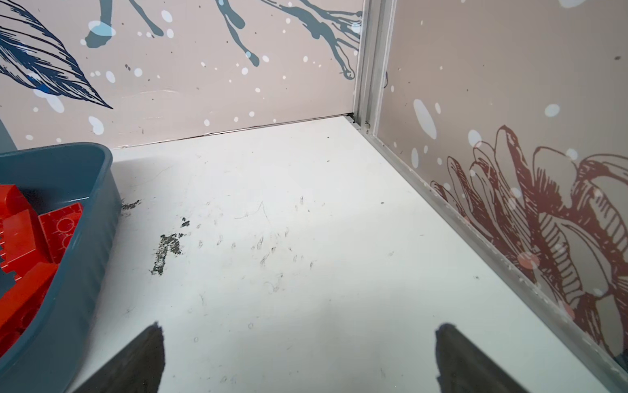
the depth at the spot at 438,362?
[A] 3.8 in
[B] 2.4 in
[A] 3.8 in
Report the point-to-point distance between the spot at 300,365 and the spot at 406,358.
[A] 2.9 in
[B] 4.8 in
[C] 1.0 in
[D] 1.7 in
[A] 2.9 in
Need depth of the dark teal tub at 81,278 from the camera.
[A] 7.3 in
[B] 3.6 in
[A] 7.3 in
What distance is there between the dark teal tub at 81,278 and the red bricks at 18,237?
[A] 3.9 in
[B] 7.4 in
[A] 3.9 in
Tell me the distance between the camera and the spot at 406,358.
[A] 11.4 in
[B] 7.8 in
[B] 7.8 in
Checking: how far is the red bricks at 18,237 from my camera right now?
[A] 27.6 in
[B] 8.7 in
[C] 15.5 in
[B] 8.7 in
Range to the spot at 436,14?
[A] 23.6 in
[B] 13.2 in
[B] 13.2 in
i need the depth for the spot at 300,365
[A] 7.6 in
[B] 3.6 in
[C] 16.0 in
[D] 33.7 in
[A] 7.6 in
